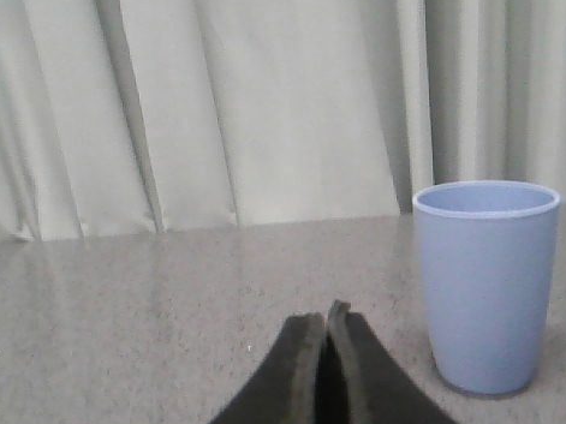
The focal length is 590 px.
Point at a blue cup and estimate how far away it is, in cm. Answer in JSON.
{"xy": [486, 233], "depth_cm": 29.0}
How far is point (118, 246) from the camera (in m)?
0.659
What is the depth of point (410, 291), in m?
0.481
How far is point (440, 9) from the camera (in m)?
0.664
